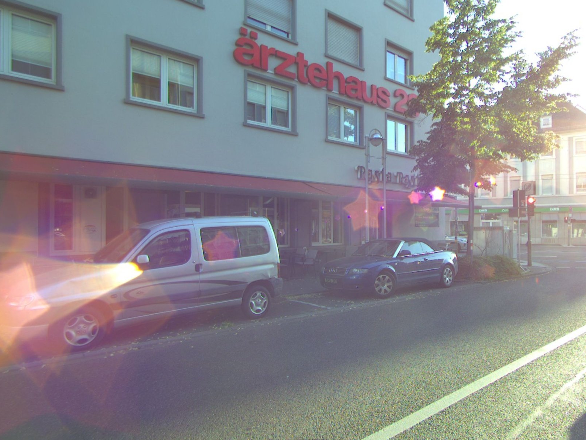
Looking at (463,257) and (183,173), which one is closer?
(183,173)

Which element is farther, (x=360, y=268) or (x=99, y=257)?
(x=360, y=268)

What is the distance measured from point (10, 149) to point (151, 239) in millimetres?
5082

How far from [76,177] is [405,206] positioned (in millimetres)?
12992

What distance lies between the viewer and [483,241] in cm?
1392

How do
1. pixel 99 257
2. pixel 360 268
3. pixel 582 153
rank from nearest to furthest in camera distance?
pixel 99 257, pixel 360 268, pixel 582 153

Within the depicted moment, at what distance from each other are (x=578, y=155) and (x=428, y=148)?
32.5 meters

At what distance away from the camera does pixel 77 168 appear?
779cm

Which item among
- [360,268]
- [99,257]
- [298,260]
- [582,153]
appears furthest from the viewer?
[582,153]

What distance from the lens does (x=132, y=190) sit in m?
9.51

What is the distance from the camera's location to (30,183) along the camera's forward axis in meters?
8.34

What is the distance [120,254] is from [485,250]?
13.2 metres

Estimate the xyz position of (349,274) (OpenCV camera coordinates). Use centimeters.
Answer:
(128, 118, 808)

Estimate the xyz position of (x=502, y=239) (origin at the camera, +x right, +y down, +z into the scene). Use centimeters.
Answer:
(805, 72, 1344)

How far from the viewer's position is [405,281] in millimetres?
8756

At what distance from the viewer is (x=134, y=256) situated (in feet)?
17.0

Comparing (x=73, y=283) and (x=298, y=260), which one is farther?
(x=298, y=260)

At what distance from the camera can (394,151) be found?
51.4ft

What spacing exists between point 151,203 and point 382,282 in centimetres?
629

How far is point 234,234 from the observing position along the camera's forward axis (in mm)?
6210

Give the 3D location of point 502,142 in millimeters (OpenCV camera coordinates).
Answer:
(6525, -2308, 10918)

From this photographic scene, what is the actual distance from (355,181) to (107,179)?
9.25m

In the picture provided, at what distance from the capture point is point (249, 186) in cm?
935
